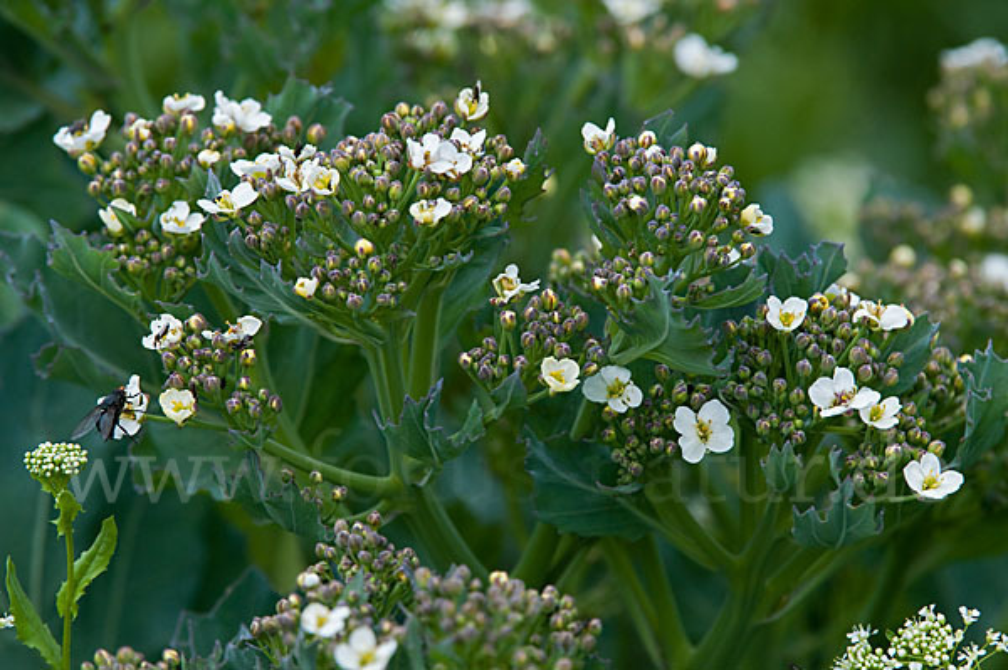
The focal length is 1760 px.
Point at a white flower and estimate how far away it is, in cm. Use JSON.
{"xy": [839, 393], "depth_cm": 31.2}
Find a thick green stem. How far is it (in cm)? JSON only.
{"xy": [536, 554], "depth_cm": 34.2}
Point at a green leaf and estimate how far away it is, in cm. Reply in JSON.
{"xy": [578, 491], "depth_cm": 33.1}
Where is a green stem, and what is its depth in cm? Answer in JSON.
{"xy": [335, 471], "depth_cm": 32.5}
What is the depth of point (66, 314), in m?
0.360
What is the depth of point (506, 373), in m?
0.314
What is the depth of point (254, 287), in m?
0.317
